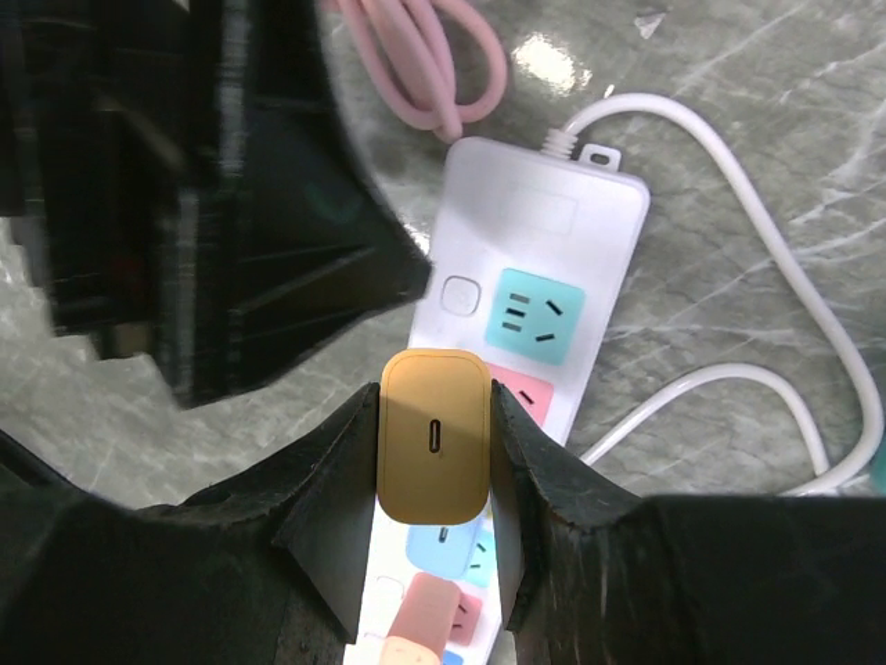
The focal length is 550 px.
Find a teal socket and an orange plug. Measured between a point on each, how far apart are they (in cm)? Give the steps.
Teal socket: at (533, 315), depth ≈ 22.1 cm
Orange plug: at (435, 457), depth ≈ 13.3 cm
Offset in the image plane ≈ 5.2 cm
Depth offset = 22.1 - 13.3 = 8.8 cm
Straight-line distance = √(offset in the image plane² + depth offset²) = √(5.2² + 8.8²) = 10.2 cm
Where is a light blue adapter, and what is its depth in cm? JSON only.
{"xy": [450, 547], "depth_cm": 21.5}
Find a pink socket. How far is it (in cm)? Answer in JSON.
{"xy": [533, 398], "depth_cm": 23.1}
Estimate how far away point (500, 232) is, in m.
0.214
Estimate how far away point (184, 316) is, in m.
0.099
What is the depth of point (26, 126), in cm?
8.5
